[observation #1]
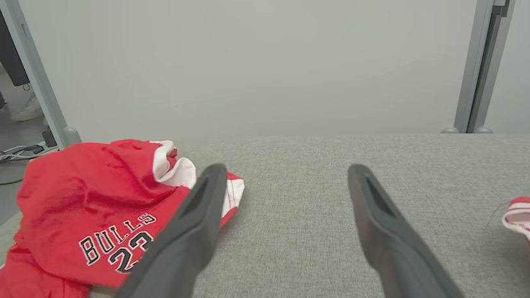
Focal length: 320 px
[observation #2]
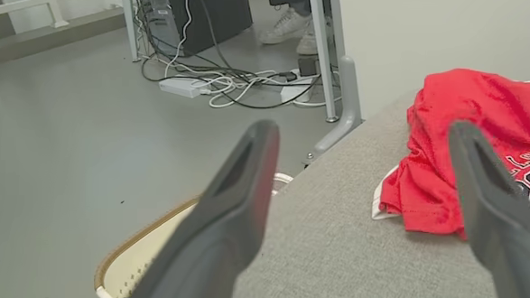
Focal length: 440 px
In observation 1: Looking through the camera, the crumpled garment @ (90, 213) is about 0.281 metres away.
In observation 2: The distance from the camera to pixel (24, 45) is 2.634 metres.
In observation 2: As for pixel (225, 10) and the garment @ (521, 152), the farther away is pixel (225, 10).
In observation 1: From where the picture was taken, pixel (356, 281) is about 0.208 metres away.
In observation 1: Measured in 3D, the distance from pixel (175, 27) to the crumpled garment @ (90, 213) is 0.518 metres.
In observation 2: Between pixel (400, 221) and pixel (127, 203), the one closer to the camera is pixel (400, 221).
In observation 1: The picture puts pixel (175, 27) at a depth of 0.692 metres.
